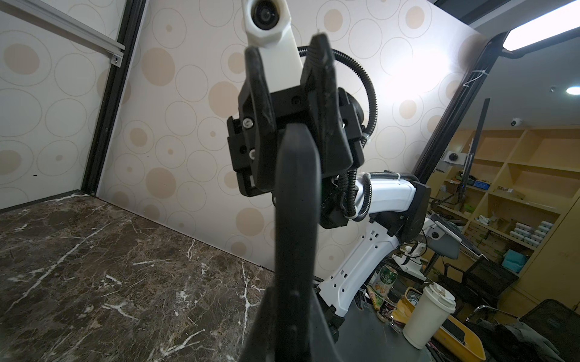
Estimate the distance between the camera and the phone near (454, 329). (Unit: metres) No need to be exact. Return JSON.
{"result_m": 1.00}
Distance of the spot at pixel (104, 57) from the lens? (Unit: metres) No need to be exact. Return JSON.
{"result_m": 0.58}
How do the spot at pixel (118, 71) and the spot at pixel (56, 234) compare, which is closer to the camera? Return JSON.
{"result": "spot at pixel (56, 234)"}
How much distance separates the camera from the spot at pixel (207, 182)? (Unit: metres) No need to be exact. Return JSON.
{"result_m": 0.71}
